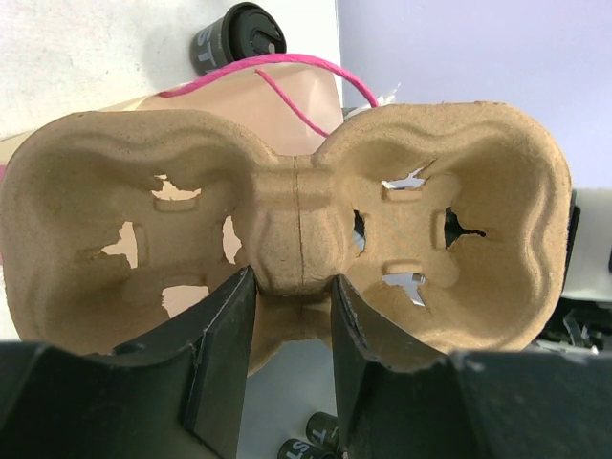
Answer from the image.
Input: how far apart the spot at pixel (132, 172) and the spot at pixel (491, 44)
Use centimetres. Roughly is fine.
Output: 67 cm.
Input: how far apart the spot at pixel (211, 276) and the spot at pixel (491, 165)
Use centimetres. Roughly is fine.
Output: 13 cm.
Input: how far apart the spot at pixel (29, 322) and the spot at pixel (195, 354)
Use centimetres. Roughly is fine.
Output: 10 cm.
